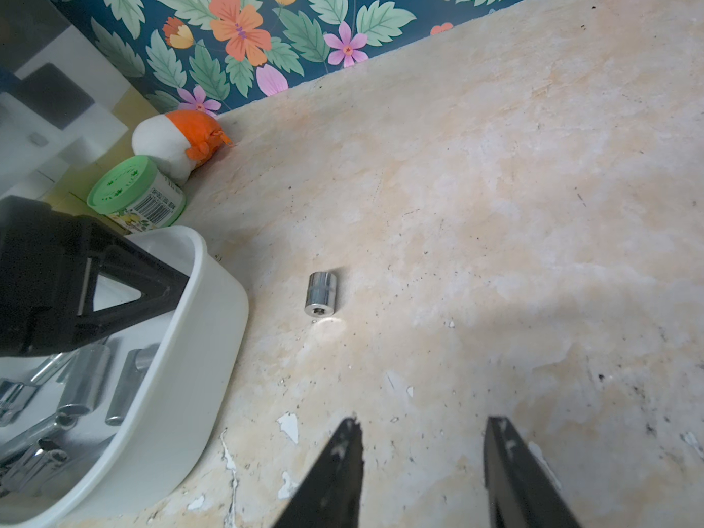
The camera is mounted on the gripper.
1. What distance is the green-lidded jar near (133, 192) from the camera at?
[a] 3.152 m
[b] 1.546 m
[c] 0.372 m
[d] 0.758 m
c
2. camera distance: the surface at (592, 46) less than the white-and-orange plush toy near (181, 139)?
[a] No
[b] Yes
b
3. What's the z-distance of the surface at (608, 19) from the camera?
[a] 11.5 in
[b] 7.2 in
a
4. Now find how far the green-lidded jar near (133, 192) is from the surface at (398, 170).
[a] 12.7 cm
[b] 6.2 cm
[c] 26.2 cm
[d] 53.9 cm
c
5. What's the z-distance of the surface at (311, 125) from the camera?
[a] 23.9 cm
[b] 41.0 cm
b
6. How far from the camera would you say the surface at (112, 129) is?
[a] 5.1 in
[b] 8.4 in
b
